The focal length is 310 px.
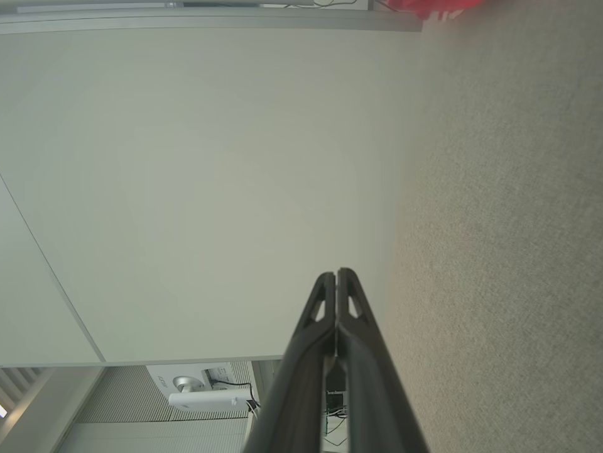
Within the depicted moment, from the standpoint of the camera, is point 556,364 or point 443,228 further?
point 443,228

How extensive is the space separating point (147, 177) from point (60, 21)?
26.4 cm

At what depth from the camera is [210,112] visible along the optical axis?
555 mm

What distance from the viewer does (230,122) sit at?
1.846 ft

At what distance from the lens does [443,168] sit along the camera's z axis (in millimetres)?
267

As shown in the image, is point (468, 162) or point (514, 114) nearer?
point (514, 114)

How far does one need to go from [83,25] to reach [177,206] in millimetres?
317

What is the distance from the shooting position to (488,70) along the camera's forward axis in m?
0.200

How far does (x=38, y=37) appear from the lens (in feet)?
1.778

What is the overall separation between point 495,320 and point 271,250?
55.3cm

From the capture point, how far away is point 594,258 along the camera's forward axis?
0.399 ft

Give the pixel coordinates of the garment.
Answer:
(429, 7)

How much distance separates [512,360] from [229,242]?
60.3 centimetres

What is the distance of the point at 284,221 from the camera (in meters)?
0.666

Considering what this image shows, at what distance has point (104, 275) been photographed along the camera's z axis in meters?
0.769

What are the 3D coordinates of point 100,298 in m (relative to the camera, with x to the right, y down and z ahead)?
(-0.496, 0.180, 0.803)

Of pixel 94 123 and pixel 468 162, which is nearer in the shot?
pixel 468 162

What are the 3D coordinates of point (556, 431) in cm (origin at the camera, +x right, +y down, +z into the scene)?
(13.3, 10.7, 13.7)
